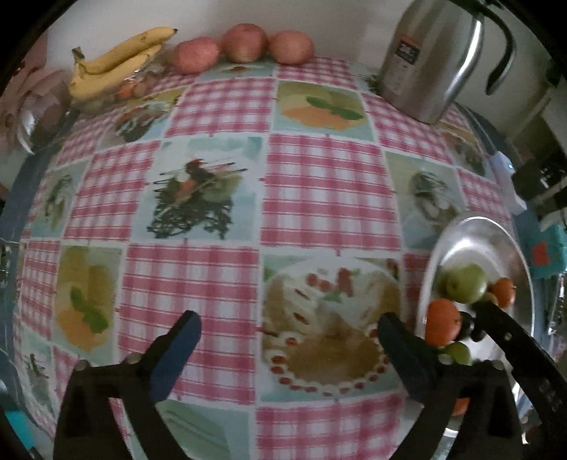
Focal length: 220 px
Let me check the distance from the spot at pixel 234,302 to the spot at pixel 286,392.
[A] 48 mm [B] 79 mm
B
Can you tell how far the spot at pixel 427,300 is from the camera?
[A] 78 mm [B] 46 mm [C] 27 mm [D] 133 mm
D
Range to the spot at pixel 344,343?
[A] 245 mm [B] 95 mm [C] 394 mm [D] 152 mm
D
